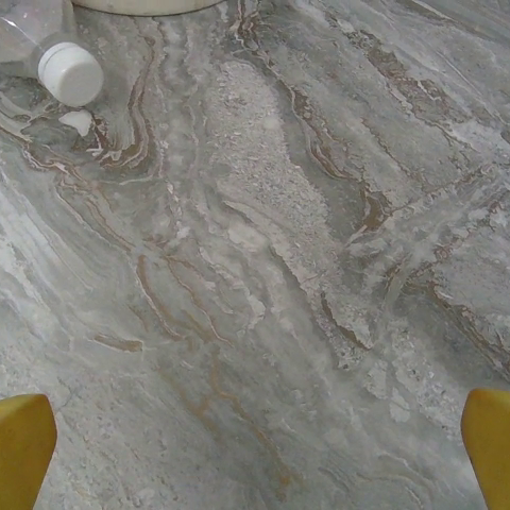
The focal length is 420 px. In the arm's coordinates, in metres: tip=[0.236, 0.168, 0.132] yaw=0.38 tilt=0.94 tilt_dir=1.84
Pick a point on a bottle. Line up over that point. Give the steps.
Bottle: at (26, 37)
Spot straight below the gripper: (223, 447)
Error right in the picture ≈ -0.120 m
Error up in the picture ≈ 0.207 m
Picture right, in the arm's axes = (cos(yaw), sin(yaw)) = (cos(0.38), sin(0.38)) = (0.929, 0.371)
Picture up, in the arm's axes = (-sin(yaw), cos(yaw)) = (-0.371, 0.929)
Move = error right × picture right + error up × picture up = -0.120 × (0.929, 0.371) + 0.207 × (-0.371, 0.929) = (-0.188, 0.148) m
Target = tip + move = (0.236, 0.168) + (-0.188, 0.148) = (0.048, 0.316) m
Length of the move = √((-0.188)² + 0.148²) = 0.239 m
Already lined up (within 0.02 m)? 0.239 ≥ 0.02, so no
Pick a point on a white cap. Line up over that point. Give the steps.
White cap: at (70, 73)
Spot straight below the gripper: (223, 447)
Error right in the picture ≈ -0.092 m
Error up in the picture ≈ 0.183 m
Picture right, in the arm's axes = (cos(yaw), sin(yaw)) = (cos(0.38), sin(0.38)) = (0.929, 0.371)
Picture up, in the arm's axes = (-sin(yaw), cos(yaw)) = (-0.371, 0.929)
Move = error right × picture right + error up × picture up = -0.092 × (0.929, 0.371) + 0.183 × (-0.371, 0.929) = (-0.153, 0.136) m
Target = tip + move = (0.236, 0.168) + (-0.153, 0.136) = (0.083, 0.304) m
Length of the move = √((-0.153)² + 0.136²) = 0.205 m
Already lined up (within 0.02 m)? 0.205 ≥ 0.02, so no
